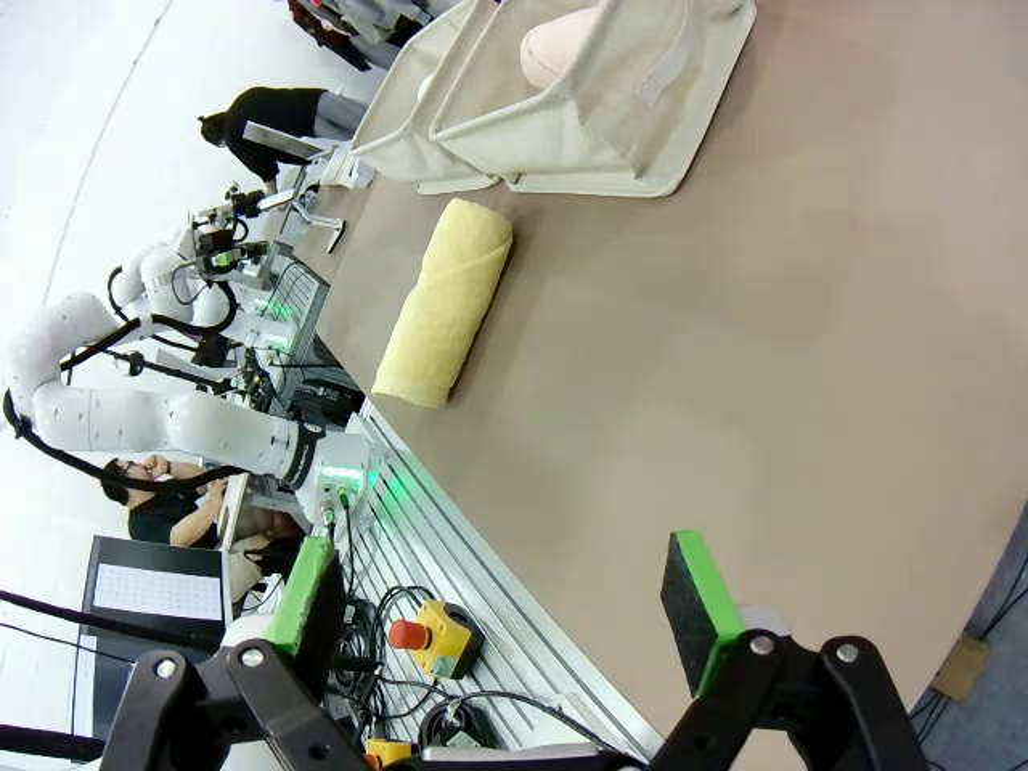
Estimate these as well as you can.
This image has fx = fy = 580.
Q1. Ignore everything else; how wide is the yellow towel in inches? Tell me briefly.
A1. I'd estimate 3.1 inches.

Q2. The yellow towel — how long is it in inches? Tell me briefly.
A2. 8.3 inches, roughly.

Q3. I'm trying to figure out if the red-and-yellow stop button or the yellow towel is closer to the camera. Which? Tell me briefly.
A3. Should be the yellow towel.

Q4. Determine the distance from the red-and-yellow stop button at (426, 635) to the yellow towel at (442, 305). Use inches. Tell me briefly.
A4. It's about 15.4 inches.

